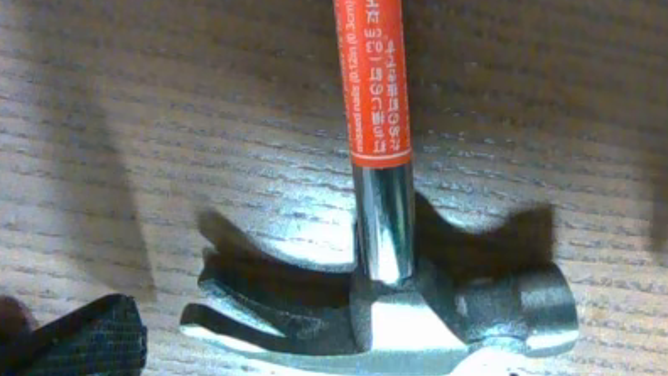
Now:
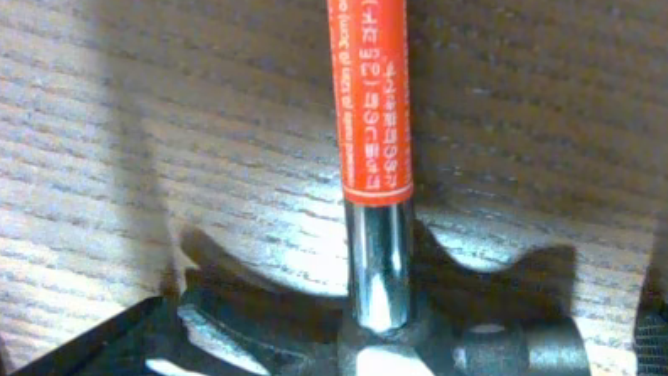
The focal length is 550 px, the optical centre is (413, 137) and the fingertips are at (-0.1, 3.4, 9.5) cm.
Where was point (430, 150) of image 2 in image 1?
[434, 119]
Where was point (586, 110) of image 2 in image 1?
[568, 75]
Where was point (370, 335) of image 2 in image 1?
[382, 287]
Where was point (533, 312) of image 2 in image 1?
[521, 261]
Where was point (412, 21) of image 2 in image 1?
[409, 4]
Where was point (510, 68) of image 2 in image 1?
[500, 43]
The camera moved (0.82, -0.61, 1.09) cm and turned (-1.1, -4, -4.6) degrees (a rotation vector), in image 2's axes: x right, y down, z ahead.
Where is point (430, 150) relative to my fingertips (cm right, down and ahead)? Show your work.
Same point in image 1: (434, 119)
Lens distortion: small
With the camera's turn undone = (434, 119) rotated by (1.1, 4, 4.6) degrees = (474, 112)
Shift in x = 474 - 430 = 44 px
Pixels from centre = 474 - 413 = 61 px
Depth = (focal length * move right - pixels from centre * move ahead) / shift = (550 * 0.82 - 61 * 1.09) / 44 = (451 - 66.49) / 44 = 384.51 / 44 = 8.7 cm
Right of the camera = (x - centre x) * depth / focal length = (430 - 413) * 8.7 / 550 = 0.3 cm
Down from the camera = (y - centre y) * depth / focal length = (150 - 137) * 8.7 / 550 = 0.2 cm
Offset = (right, down, depth) - fingertips = (0.3, 0.2, 8.7) - (-0.1, 3.4, 9.5) = (0.4, -3.2, -0.8) cm
Would closing now pinch that exact spot? no
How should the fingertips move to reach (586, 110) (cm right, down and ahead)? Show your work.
Same point in image 1: (568, 75)
Lens distortion: small
With the camera's turn undone = (568, 75) rotated by (1.1, 4, 4.6) degrees = (616, 77)
Shift in y = 77 - 110 = -33 px
Pixels from centre = 77 - 137 = -60 px
Depth = (focal length * move down - pixels from centre * move ahead) / shift = (550 * (-0.61) - (-60) * 1.09) / (-33) = (-335.5 - (-65.4)) / (-33) = -270.1 / (-33) = 8.2 cm
Right of the camera = (x - centre x) * depth / focal length = (586 - 413) * 8.2 / 550 = 2.6 cm
Down from the camera = (y - centre y) * depth / focal length = (110 - 137) * 8.2 / 550 = -0.4 cm
Offset = (right, down, depth) - fingertips = (2.6, -0.4, 8.2) - (-0.1, 3.4, 9.5) = (2.7, -3.8, -1.3) cm
Would closing now pinch that exact spot? no
